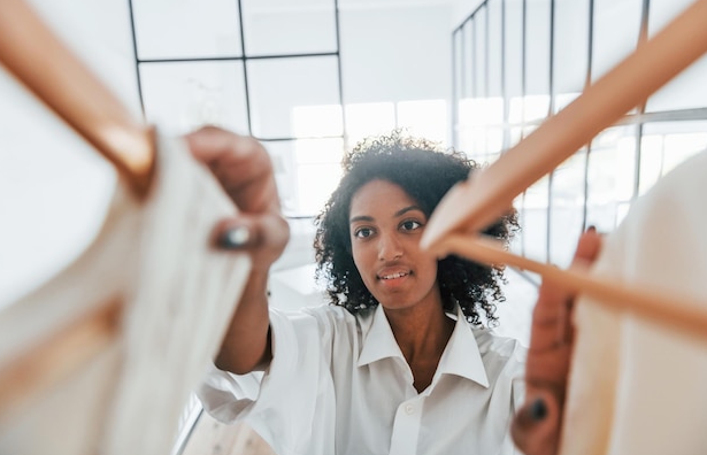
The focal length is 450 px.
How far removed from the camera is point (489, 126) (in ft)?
8.06

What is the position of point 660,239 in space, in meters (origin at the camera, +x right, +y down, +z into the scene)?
(0.15, 0.01, 0.22)

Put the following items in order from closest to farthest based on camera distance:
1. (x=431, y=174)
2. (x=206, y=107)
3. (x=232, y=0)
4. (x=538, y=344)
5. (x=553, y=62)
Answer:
(x=538, y=344) → (x=431, y=174) → (x=553, y=62) → (x=206, y=107) → (x=232, y=0)

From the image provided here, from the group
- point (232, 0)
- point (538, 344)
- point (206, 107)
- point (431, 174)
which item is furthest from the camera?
point (232, 0)

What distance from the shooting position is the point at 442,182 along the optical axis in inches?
26.5

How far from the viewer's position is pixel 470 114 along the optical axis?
9.74 feet

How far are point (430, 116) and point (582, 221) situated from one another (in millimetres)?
2576

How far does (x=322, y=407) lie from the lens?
0.59 m

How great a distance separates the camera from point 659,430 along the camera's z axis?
0.23m

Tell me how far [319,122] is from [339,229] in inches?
119

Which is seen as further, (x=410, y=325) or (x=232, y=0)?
(x=232, y=0)

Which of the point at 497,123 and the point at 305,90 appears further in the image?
the point at 305,90

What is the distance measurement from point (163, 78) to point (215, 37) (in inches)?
47.3

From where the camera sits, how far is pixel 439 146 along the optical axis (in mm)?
791

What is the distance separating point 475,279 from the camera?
762 millimetres

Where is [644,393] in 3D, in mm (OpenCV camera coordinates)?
(145, 83, 223)

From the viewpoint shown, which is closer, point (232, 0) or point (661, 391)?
point (661, 391)

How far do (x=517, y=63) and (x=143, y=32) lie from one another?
1.72 meters

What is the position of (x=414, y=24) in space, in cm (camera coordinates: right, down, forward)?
(50, -165, 365)

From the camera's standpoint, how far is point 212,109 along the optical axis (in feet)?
7.15

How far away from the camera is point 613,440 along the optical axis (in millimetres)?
228

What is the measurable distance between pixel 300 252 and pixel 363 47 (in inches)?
71.9

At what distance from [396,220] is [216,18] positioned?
2.83 m
